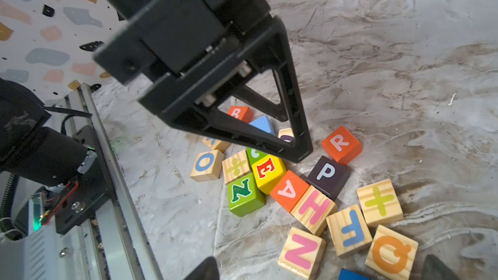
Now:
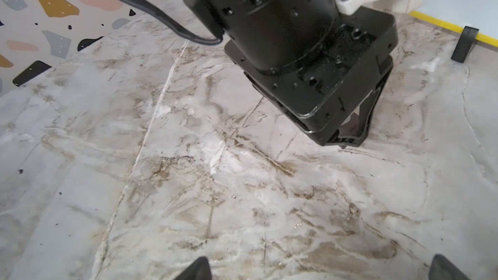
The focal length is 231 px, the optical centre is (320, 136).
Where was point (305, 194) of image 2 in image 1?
[347, 49]
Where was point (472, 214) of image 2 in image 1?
[444, 33]
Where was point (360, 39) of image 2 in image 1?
moved
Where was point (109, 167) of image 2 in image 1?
hidden
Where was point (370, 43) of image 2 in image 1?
moved
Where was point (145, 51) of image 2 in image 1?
hidden
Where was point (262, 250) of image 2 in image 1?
[326, 74]
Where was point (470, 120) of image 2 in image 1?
out of view
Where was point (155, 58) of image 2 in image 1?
hidden
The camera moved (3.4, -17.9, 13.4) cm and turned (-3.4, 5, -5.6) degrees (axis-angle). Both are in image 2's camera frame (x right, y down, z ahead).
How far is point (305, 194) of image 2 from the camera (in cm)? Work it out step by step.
In image 1: (347, 49)
Lens distortion: small, but non-square pixels can throw off triangulation
Depth ≈ 19.5 cm
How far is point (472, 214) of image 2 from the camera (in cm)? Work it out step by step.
In image 1: (444, 33)
Lens distortion: small, but non-square pixels can throw off triangulation
Depth ≈ 16.8 cm
